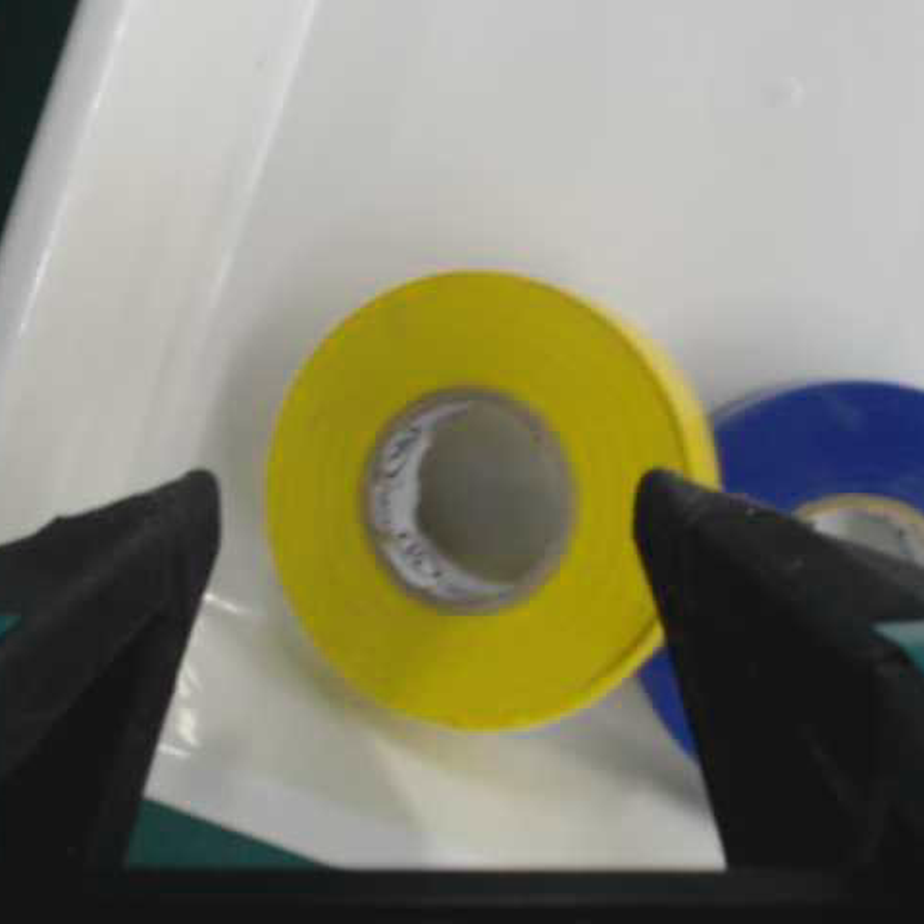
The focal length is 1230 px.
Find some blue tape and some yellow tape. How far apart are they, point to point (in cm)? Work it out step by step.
Blue tape: at (890, 432), depth ≈ 20.0 cm
Yellow tape: at (464, 636), depth ≈ 19.6 cm
Offset in the image plane ≈ 7.7 cm
Depth offset = 20.0 − 19.6 = 0.4 cm
Distance = √(offset in the image plane² + depth offset²) = √(7.7² + 0.4²) = 7.7 cm
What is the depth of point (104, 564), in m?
0.123
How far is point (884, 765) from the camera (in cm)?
9.2
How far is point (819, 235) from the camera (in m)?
0.219
